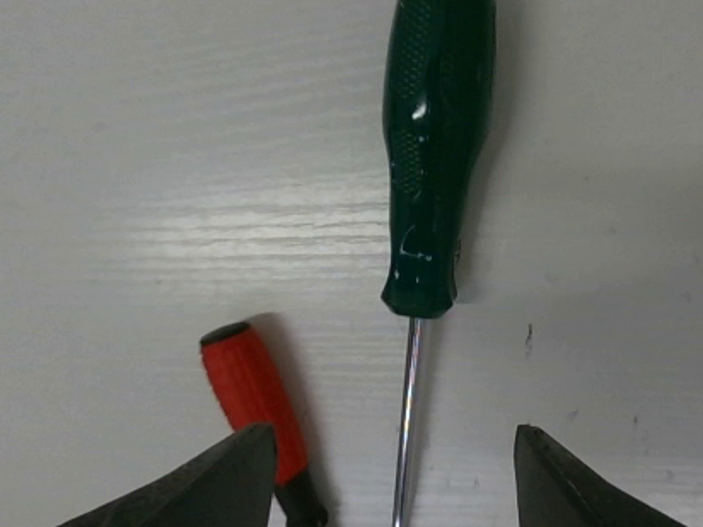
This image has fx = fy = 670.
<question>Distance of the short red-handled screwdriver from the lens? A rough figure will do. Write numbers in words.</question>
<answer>two hundred twenty-four millimetres</answer>
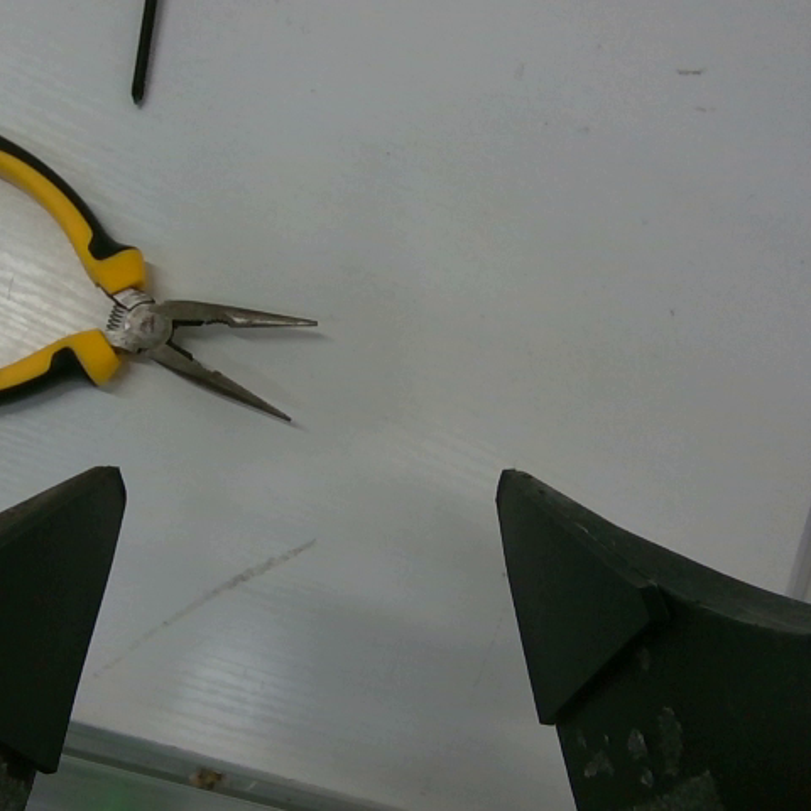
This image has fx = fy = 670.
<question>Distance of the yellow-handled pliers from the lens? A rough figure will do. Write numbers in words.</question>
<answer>two hundred twenty-five millimetres</answer>
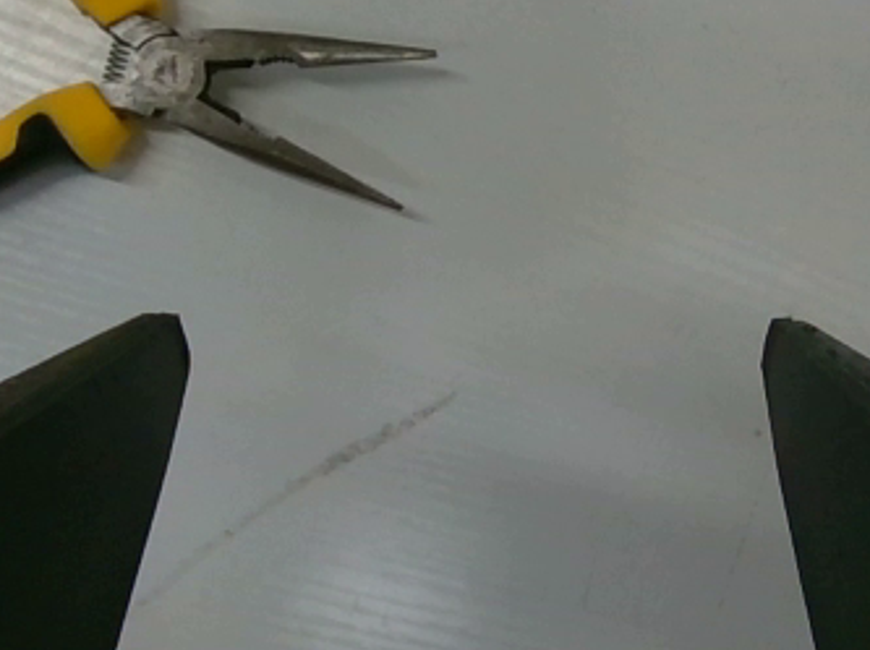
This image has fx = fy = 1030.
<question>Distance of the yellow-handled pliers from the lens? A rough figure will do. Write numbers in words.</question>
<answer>two hundred twenty-one millimetres</answer>
